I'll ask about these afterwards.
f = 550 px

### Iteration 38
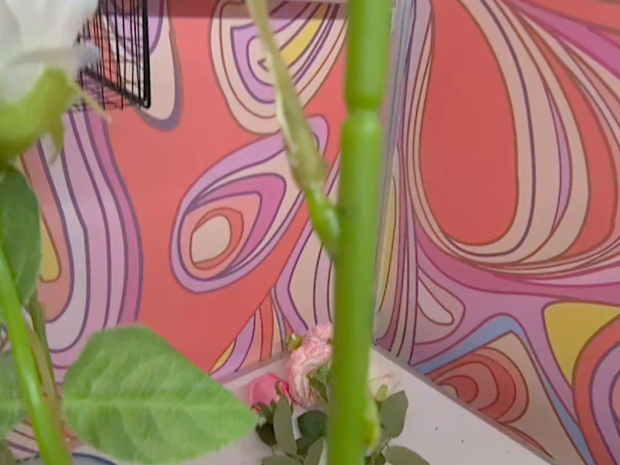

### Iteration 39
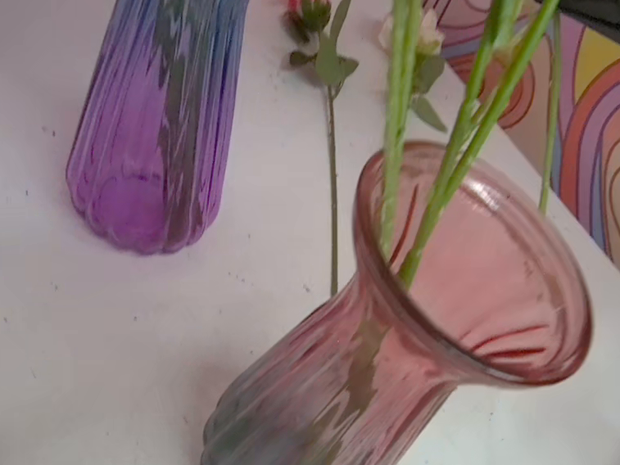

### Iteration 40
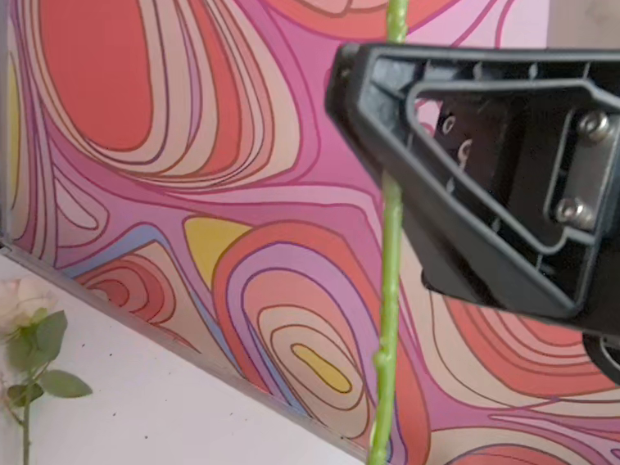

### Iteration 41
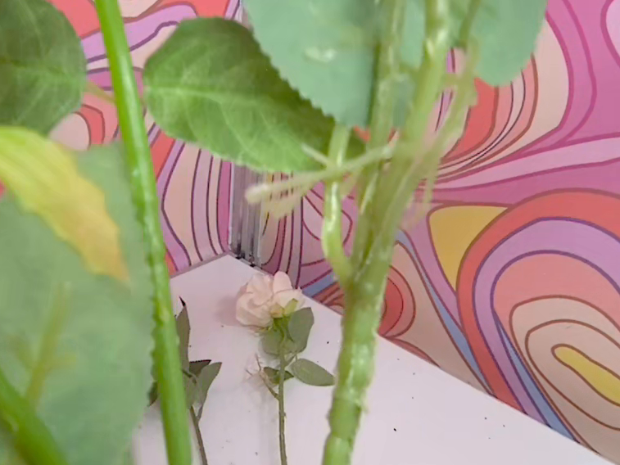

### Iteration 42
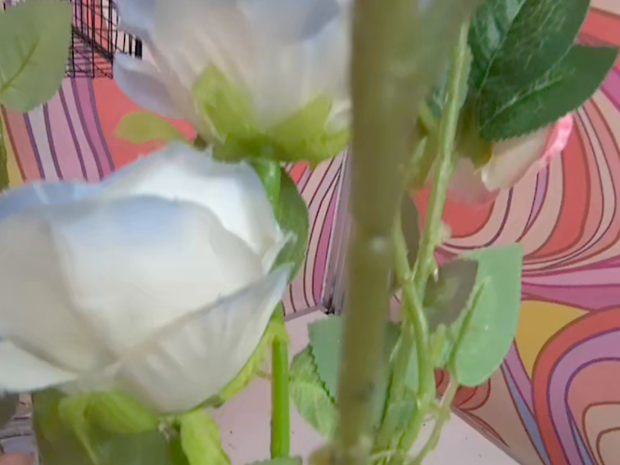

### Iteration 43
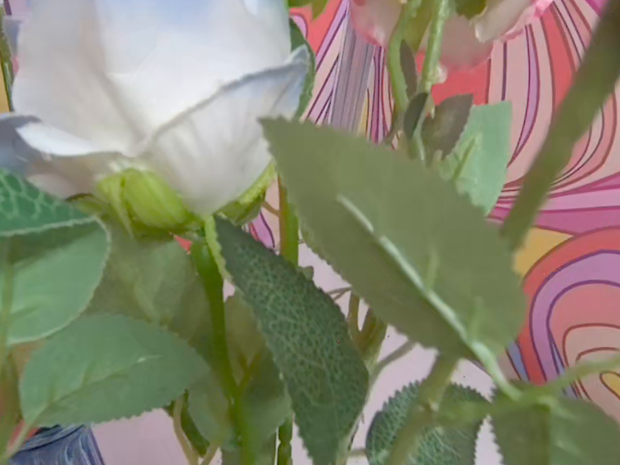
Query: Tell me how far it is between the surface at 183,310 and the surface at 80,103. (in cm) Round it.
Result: 5 centimeters
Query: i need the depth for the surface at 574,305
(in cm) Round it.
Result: 65 centimeters
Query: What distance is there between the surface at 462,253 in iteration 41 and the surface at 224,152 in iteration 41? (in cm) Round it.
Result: 59 centimeters
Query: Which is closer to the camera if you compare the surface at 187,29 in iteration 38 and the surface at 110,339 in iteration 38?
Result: the surface at 110,339 in iteration 38
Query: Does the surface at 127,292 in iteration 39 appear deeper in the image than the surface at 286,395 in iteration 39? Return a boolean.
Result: true
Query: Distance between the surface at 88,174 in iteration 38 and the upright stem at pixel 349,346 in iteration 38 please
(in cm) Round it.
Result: 58 centimeters
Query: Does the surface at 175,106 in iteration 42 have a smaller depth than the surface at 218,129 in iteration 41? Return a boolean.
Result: false
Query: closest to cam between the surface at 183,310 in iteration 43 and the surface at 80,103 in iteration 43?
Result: the surface at 80,103 in iteration 43
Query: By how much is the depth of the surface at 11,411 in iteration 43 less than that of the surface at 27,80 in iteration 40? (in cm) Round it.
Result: 61 centimeters
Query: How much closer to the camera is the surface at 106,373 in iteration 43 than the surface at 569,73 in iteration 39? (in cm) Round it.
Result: 62 centimeters
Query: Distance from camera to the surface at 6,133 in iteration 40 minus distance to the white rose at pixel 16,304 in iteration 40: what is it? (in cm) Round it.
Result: 13 centimeters
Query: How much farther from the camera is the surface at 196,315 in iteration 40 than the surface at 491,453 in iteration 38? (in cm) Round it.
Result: 14 centimeters
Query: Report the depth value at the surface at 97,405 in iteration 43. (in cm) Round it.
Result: 12 centimeters
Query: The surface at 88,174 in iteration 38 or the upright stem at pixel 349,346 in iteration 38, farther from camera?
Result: the surface at 88,174 in iteration 38
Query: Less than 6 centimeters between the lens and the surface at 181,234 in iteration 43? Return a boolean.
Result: false
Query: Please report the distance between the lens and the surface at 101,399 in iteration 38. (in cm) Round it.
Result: 13 centimeters
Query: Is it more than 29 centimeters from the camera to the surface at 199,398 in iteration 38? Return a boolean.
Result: false
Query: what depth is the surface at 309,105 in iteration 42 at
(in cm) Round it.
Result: 14 centimeters
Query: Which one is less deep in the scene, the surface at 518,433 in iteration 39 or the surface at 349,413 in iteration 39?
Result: the surface at 349,413 in iteration 39
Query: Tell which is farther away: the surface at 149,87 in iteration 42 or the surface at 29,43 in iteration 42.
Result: the surface at 29,43 in iteration 42
